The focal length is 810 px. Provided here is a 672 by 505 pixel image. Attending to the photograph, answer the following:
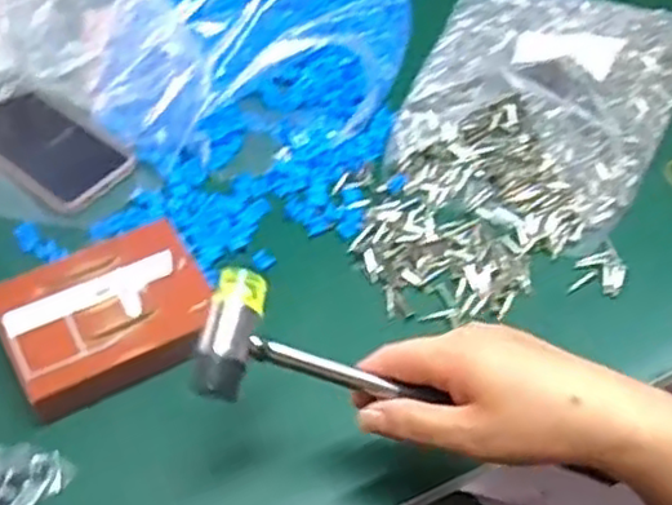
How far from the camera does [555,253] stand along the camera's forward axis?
62.2cm

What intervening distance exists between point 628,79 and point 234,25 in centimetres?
33.1

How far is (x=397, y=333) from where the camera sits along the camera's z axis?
1.890ft

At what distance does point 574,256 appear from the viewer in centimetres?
62.2

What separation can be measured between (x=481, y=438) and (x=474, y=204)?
0.892 feet

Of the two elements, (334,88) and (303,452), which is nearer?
(303,452)

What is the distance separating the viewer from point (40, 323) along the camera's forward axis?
1.709 ft

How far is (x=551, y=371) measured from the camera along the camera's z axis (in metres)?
0.42

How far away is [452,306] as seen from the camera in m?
0.59

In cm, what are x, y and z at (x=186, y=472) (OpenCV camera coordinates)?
(-9.2, 13.5, 48.6)

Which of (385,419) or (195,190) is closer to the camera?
(385,419)

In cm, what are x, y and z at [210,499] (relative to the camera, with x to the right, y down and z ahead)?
(-7.6, 15.0, 48.1)

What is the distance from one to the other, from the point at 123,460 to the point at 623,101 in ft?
1.62

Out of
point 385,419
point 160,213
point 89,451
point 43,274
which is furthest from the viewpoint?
point 160,213

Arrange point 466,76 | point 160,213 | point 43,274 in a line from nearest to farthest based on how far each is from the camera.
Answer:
1. point 43,274
2. point 160,213
3. point 466,76

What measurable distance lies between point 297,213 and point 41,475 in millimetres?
275

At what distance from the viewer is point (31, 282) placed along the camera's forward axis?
54.4cm

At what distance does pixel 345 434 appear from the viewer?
0.50 metres

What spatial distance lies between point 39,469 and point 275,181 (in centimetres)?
29.0

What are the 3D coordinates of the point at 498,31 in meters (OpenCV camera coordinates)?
(0.139, -0.191, 0.750)

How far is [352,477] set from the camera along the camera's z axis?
19.35 inches

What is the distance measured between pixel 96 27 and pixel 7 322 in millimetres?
366
